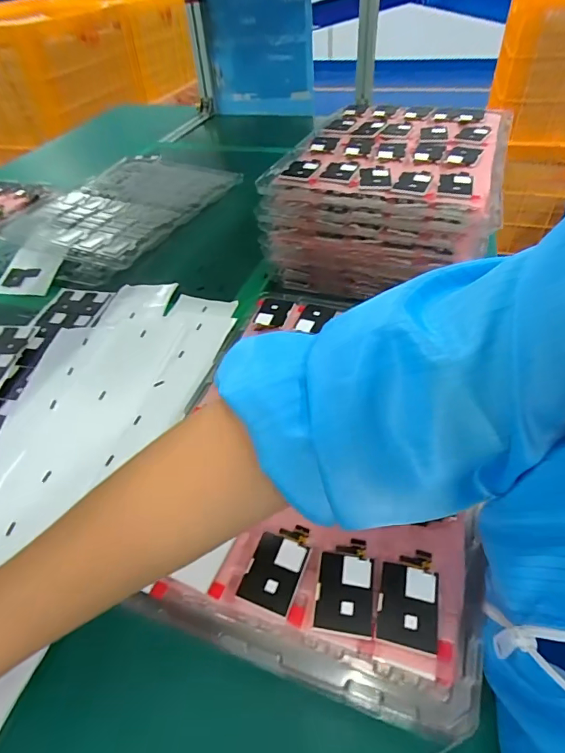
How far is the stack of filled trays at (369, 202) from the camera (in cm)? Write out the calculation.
Opposite edges: (258, 202), (500, 202)
Physical size ≈ 33.0 cm
Size in pixels = 500 - 258 = 242 px
Focal length ≈ 430 px
Depth = focal length * physical size / size in pixels = 430 * 33.0 / 242 = 58.6 cm
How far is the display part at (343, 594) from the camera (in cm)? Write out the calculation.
Opposite edges: (343, 552), (343, 634)
Physical size ≈ 5.2 cm
Size in pixels = 634 - 552 = 82 px
Depth = focal length * physical size / size in pixels = 430 * 5.2 / 82 = 27.3 cm
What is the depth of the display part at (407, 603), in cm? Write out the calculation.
Opposite edges: (407, 564), (407, 648)
Physical size ≈ 5.2 cm
Size in pixels = 648 - 564 = 84 px
Depth = focal length * physical size / size in pixels = 430 * 5.2 / 84 = 26.6 cm
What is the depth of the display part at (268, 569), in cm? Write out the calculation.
Opposite edges: (296, 532), (265, 610)
Physical size ≈ 5.5 cm
Size in pixels = sqrt((296 - 265)^2 + (610 - 532)^2) = 84 px
Depth = focal length * physical size / size in pixels = 430 * 5.5 / 84 = 28.2 cm
